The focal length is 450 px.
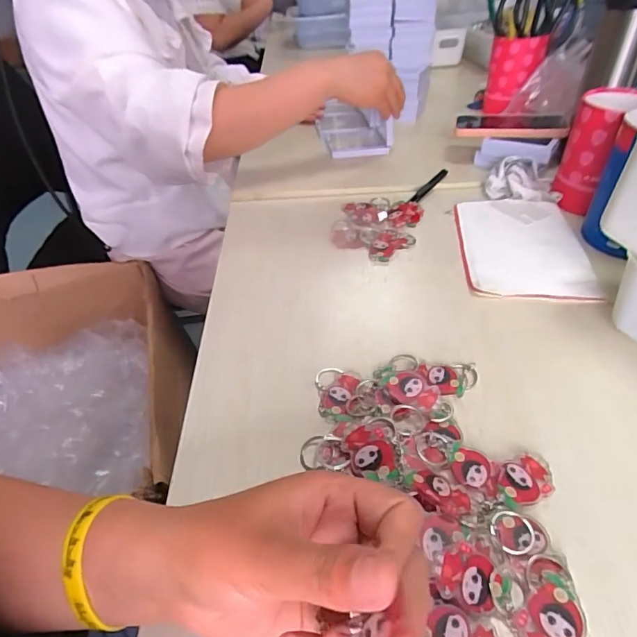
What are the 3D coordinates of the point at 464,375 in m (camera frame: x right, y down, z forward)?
(0.117, 0.046, 0.362)

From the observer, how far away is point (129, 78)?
55.8cm

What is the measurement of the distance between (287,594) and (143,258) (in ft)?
2.448

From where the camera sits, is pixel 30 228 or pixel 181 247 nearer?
pixel 181 247

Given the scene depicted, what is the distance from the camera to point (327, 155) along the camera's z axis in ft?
2.329

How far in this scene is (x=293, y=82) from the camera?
545 millimetres

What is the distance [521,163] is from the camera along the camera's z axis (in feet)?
1.954

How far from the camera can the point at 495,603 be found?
0.240 metres

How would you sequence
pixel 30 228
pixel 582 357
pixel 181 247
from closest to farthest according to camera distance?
pixel 582 357 → pixel 181 247 → pixel 30 228

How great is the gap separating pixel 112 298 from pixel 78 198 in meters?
0.188

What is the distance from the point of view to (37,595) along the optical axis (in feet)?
0.773

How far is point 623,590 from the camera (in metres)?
0.251

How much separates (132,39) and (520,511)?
66.3 centimetres

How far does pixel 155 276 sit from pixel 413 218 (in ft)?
1.720

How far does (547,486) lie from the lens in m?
0.291

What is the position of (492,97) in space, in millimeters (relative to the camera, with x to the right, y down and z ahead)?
(318, -404, 814)

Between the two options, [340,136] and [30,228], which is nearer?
[340,136]

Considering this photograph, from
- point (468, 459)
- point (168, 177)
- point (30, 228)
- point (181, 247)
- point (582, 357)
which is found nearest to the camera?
point (468, 459)

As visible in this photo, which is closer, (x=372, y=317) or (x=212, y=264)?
(x=372, y=317)

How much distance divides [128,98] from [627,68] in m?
0.639

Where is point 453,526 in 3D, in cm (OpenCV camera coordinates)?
(7.9, 12.2, 26.6)

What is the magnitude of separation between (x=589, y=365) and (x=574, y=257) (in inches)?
5.95

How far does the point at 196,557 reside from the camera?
0.190m
